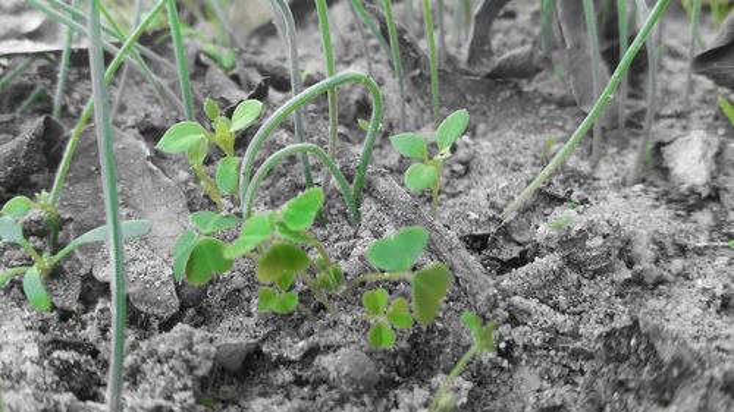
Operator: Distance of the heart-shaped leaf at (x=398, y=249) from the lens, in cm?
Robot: 22.9 centimetres
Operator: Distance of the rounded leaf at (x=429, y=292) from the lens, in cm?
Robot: 22.9 centimetres
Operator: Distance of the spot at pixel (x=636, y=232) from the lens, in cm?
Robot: 27.1 centimetres
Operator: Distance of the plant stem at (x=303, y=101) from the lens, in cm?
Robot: 24.7 centimetres
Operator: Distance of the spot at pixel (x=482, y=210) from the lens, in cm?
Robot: 28.9 centimetres
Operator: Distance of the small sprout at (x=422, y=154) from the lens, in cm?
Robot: 25.8 centimetres
